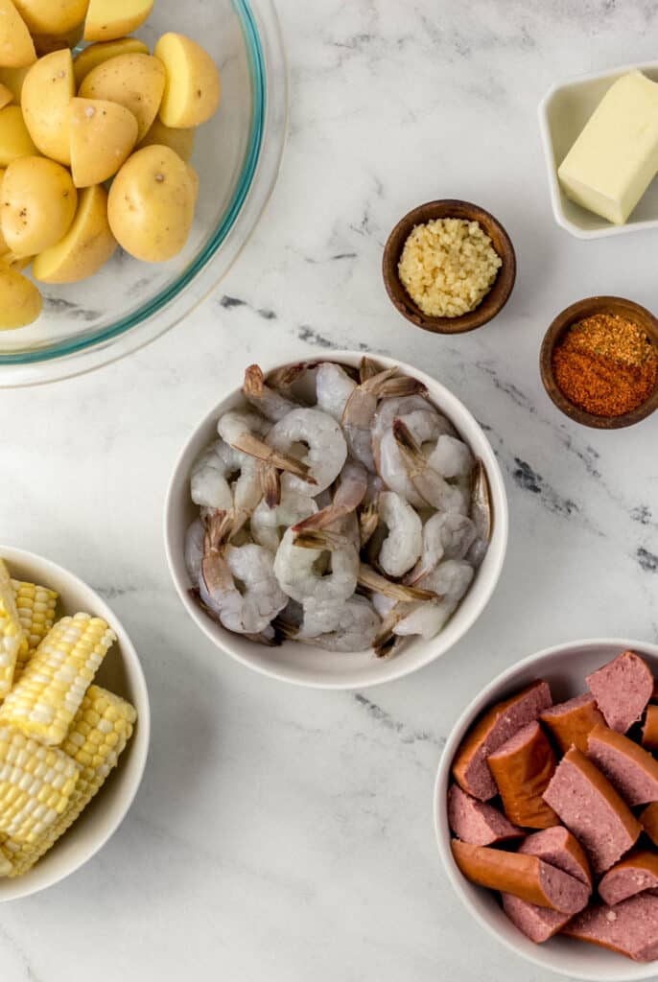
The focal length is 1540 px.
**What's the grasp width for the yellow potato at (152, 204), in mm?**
Looks like 38 millimetres.

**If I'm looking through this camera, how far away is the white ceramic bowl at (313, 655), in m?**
The white ceramic bowl at (313, 655) sits about 0.751 metres away.

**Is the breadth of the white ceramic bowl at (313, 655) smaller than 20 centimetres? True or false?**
true

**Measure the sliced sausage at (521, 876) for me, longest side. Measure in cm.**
6.5 centimetres end to end.

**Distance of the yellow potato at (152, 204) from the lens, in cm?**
Estimated at 67.7 centimetres.

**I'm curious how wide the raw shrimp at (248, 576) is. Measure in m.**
Just about 0.037 metres.

